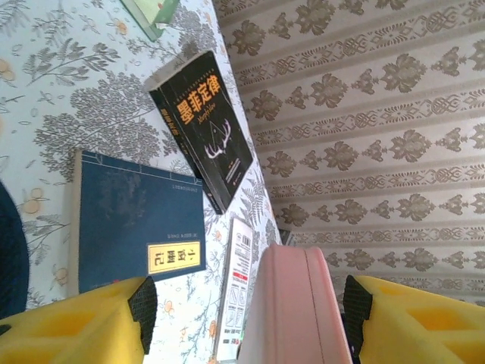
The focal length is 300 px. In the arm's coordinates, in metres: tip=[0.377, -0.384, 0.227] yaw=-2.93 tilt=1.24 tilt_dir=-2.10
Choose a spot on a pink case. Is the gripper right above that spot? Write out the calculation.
Pink case: pixel (299, 311)
Spot straight below the gripper: (14, 287)
Error right in the picture ≈ 0.022 m
Error up in the picture ≈ -0.008 m
Picture right, in the arm's axes = (cos(yaw), sin(yaw)) = (cos(-2.93), sin(-2.93)) = (-0.978, -0.210)
Picture up, in the arm's axes = (-sin(yaw), cos(yaw)) = (0.210, -0.978)
Move = error right · picture right + error up · picture up = 0.022 · (-0.978, -0.210) + (-0.008) · (0.210, -0.978) = (-0.023, 0.003) m
New position = tip + move = (0.377, -0.384) + (-0.023, 0.003) = (0.354, -0.381) m
Distance to move = √((-0.023)² + 0.003²) = 0.023 m
Lined up (within 0.02 m)? 0.023 ≥ 0.02, so no
